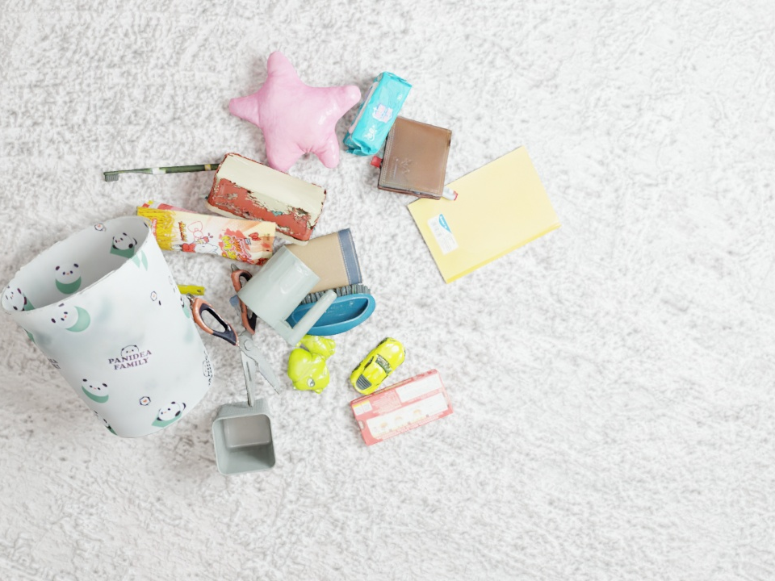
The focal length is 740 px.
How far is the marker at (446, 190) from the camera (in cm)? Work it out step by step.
Edge pixels: (371, 159), (457, 198)
True size across the line of sight ~ 14.6 cm
Size in pixels = sqrt((457 - 371)**2 + (198 - 159)**2) = 94 px
Depth = focal length * true size / size in pixels = 740 * 14.6 / 94 = 114.9 cm
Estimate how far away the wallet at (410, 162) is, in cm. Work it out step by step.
Edge pixels: (422, 122), (408, 194)
True size across the line of sight ~ 11.3 cm
Size in pixels = sqrt((422 - 408)**2 + (194 - 122)**2) = 73 px
Depth = focal length * true size / size in pixels = 740 * 11.3 / 73 = 114.5 cm
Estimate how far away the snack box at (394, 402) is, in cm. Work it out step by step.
Edge pixels: (357, 424), (445, 389)
True size across the line of sight ~ 15.3 cm
Size in pixels = sqrt((445 - 357)**2 + (424 - 389)**2) = 95 px
Depth = focal length * true size / size in pixels = 740 * 15.3 / 95 = 119.2 cm
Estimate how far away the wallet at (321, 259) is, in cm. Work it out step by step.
Edge pixels: (288, 249), (351, 231)
True size across the line of sight ~ 10.3 cm
Size in pixels = sqrt((351 - 288)**2 + (249 - 231)**2) = 66 px
Depth = focal length * true size / size in pixels = 740 * 10.3 / 66 = 115.5 cm
